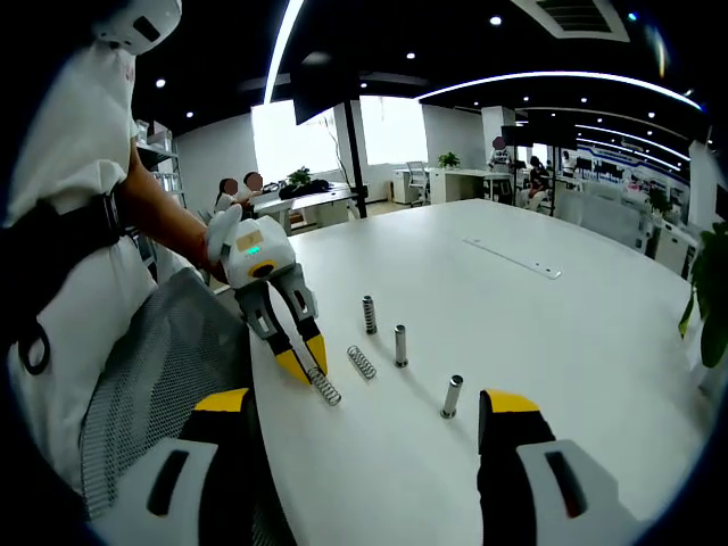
- Figure out whether the point at (374, 113) or the point at (551, 230) is nearer the camera. Answer in JSON.
- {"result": "point at (551, 230)"}
- How far back from the lens is the point at (263, 275) in mm? Answer in JSON.
- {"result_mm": 224}
- Not the pixel distance, the real one: how far is the point at (420, 253) from the point at (263, 275) in mm? Answer in JSON.
- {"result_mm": 440}
- what depth is the point at (196, 374) at
Measure in mm. Answer in JSON.
- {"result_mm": 230}
- How far does the camera sit from the point at (493, 280) in mm? Answer in JSON.
- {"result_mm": 433}
- Depth to the point at (295, 176), please. Measure in mm. Answer in JSON.
- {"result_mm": 2943}
- Can you estimate how far the point at (196, 374) is from the point at (295, 176) in mm? Answer in JSON.
- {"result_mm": 3222}
